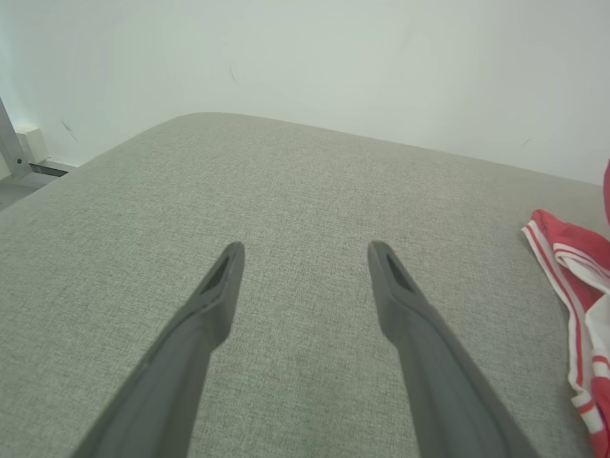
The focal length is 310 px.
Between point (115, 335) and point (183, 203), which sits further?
point (183, 203)

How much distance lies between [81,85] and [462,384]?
0.913 metres

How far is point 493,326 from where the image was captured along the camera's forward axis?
19.7 centimetres

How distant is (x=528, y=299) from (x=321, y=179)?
204 millimetres

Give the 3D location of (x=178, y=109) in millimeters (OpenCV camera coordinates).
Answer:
(-282, -267, 690)

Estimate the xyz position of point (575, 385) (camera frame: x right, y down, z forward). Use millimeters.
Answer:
(158, 91, 168)

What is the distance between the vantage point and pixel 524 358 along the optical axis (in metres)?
0.183

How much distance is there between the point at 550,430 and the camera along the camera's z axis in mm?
155

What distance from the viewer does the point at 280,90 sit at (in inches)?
24.95

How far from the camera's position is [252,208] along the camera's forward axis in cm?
27.0

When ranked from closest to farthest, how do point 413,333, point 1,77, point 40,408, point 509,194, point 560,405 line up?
1. point 413,333
2. point 40,408
3. point 560,405
4. point 509,194
5. point 1,77

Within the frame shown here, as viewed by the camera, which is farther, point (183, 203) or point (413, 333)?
point (183, 203)

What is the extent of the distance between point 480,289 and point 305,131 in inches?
12.56

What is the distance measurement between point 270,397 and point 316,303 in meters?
0.064

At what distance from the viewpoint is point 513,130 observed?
23.23 inches

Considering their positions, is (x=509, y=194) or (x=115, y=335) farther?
(x=509, y=194)

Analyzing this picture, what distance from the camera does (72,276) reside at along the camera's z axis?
0.204 meters

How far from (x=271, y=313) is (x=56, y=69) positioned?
2.774ft

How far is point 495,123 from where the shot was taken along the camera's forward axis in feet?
1.938

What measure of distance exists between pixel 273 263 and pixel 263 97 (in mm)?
521

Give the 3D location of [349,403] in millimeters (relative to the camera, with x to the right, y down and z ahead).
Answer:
(24, 94, 160)

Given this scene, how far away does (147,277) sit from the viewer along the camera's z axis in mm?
207

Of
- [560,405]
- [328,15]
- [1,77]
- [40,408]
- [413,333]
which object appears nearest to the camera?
[413,333]
